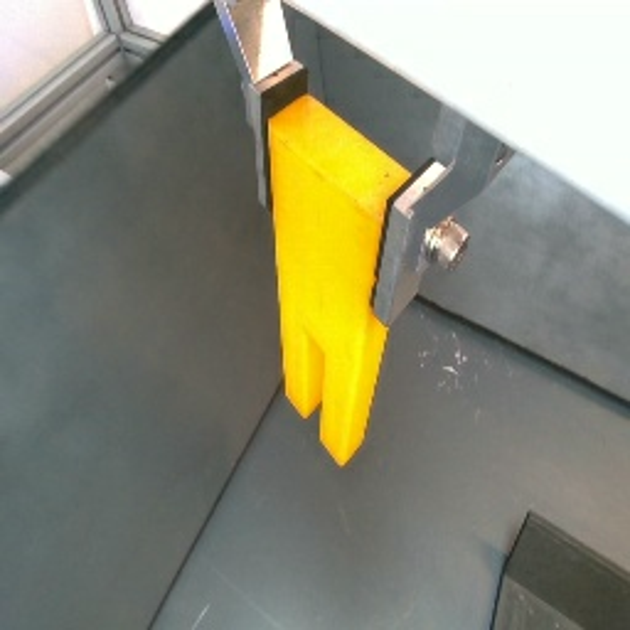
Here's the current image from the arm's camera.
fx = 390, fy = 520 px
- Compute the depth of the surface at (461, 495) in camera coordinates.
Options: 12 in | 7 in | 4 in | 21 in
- 12 in
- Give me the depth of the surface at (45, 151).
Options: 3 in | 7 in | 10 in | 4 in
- 10 in
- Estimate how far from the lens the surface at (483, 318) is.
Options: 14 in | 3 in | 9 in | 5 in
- 14 in
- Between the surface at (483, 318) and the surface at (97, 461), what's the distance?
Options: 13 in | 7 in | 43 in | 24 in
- 13 in
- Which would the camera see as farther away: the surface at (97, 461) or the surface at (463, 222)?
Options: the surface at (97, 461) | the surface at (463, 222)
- the surface at (463, 222)
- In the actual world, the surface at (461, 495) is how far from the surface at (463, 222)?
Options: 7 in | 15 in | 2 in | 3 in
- 7 in
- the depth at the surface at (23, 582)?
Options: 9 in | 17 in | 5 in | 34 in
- 9 in
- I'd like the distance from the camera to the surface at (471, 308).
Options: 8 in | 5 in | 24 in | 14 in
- 14 in
